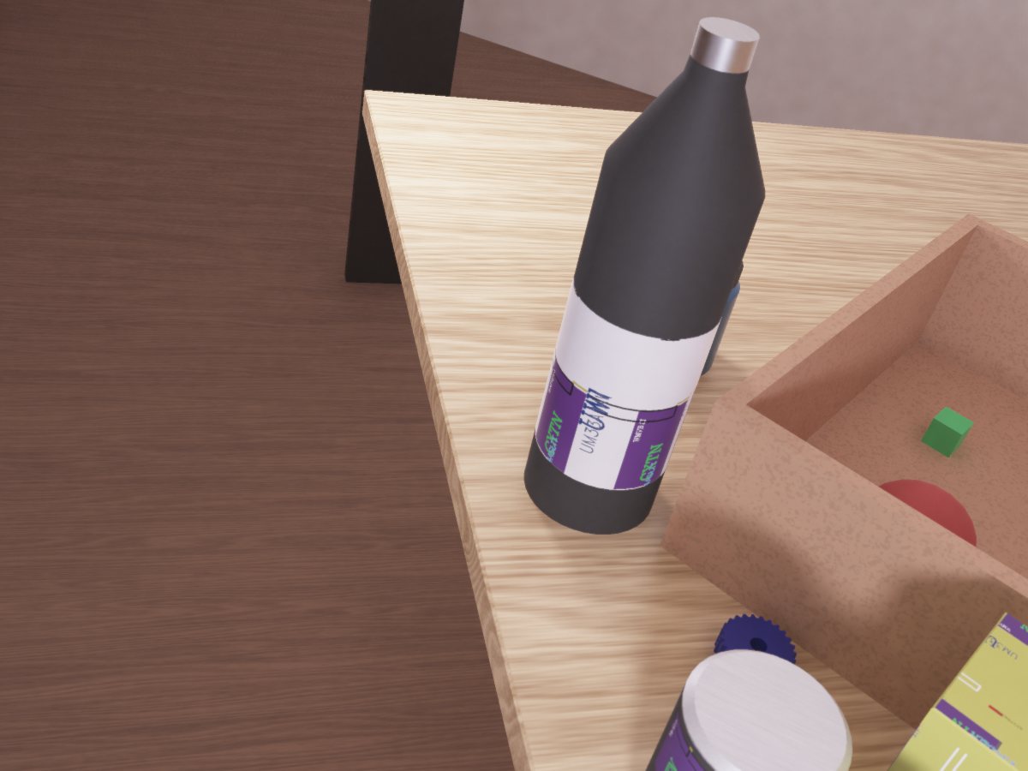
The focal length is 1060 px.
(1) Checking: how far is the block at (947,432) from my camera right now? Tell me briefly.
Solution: Estimated at 31.0 inches.
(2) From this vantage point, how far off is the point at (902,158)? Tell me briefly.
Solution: About 49.2 inches from the camera.
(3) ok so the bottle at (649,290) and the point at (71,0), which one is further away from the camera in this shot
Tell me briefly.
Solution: The point at (71,0), I'd say.
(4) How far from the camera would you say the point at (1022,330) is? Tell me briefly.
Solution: About 33.8 inches from the camera.
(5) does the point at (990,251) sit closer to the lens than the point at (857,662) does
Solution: no
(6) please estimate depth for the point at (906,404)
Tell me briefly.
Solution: About 33.1 inches.
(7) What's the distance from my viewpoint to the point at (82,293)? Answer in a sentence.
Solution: That's 91.1 inches.
